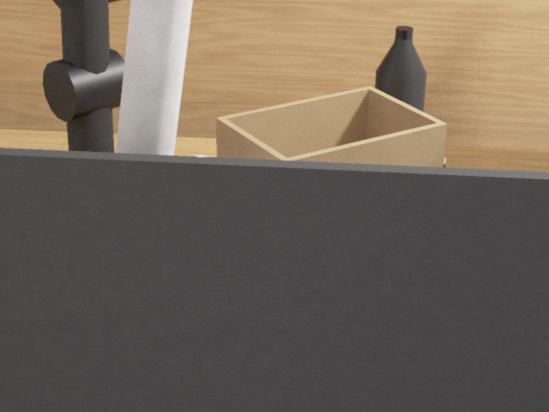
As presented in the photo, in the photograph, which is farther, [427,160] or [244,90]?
[244,90]

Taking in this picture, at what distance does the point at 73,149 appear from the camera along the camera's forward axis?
191.4 cm

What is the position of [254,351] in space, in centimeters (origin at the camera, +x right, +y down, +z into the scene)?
(-2.4, 17.5, 128.8)

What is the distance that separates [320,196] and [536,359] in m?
0.330

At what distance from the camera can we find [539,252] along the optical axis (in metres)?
1.203

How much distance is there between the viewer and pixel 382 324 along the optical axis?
1.258m

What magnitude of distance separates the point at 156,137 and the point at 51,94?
0.601m

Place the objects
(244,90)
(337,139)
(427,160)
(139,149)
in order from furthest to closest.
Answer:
(244,90) > (337,139) > (427,160) > (139,149)

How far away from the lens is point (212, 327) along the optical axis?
4.191 ft

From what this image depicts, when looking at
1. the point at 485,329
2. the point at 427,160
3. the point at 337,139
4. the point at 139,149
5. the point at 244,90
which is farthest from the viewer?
the point at 244,90

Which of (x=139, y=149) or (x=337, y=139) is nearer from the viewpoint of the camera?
(x=139, y=149)

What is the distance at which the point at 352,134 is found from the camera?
1.820m

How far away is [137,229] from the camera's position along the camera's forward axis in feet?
4.026

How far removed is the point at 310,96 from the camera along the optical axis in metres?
2.243

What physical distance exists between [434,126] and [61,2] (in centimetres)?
66.3

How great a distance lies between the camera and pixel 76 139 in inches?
74.75

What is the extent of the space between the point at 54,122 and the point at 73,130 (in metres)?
0.436

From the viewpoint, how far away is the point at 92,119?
1879mm

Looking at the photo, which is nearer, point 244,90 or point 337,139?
point 337,139

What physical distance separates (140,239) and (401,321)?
0.319 metres

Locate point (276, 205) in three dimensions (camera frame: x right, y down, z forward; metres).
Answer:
(0.002, 0.000, 1.201)

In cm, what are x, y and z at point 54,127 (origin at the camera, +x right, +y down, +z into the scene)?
(-47.7, -17.0, 231.6)

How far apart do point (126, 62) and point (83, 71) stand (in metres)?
0.532
